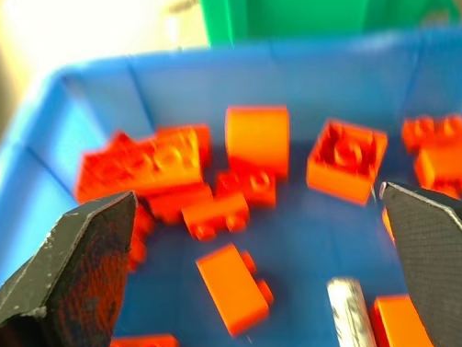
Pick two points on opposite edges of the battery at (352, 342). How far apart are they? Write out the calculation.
Actual size ≈ 1.4 cm
Endpoints: (339, 346), (373, 338)
Size in pixels = sqrt((373 - 339)^2 + (346 - 338)^2) = 35 px
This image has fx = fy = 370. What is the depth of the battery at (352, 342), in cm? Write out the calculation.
Depth = focal length * actual size / size in pixels = 370 * 1.4 / 35 = 14.8 cm
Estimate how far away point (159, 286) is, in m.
0.171
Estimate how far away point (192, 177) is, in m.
0.172
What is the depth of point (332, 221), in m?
0.179
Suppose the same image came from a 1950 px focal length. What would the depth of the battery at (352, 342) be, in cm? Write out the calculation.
Depth = focal length * actual size / size in pixels = 1950 * 1.4 / 35 = 78.0 cm
